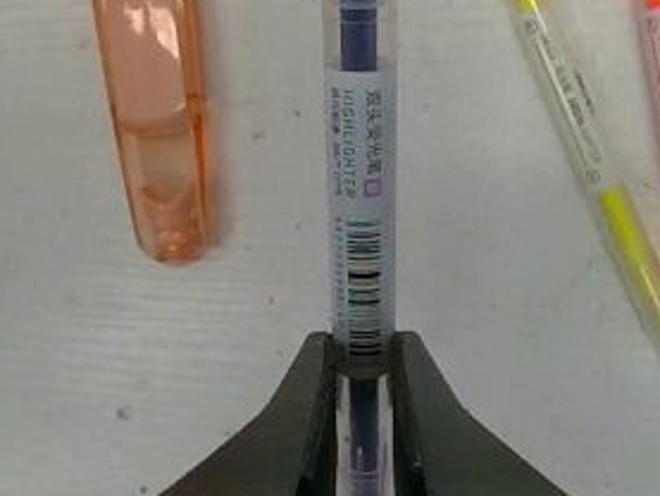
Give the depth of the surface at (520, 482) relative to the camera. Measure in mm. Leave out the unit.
89
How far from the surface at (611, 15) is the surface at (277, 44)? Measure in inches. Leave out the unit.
3.4
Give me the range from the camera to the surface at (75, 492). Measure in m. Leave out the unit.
0.281
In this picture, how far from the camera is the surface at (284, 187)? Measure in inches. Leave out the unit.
10.0
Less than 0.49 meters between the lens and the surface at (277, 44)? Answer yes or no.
yes
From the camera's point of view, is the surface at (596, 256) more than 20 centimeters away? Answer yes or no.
yes
